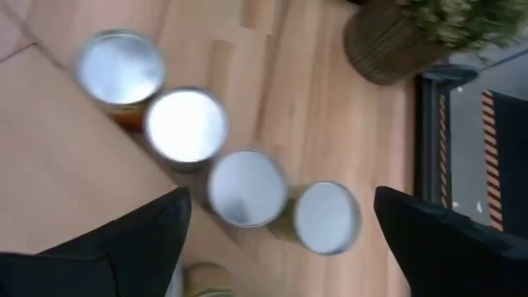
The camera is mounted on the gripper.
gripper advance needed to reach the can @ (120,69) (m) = 0.146
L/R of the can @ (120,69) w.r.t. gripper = left
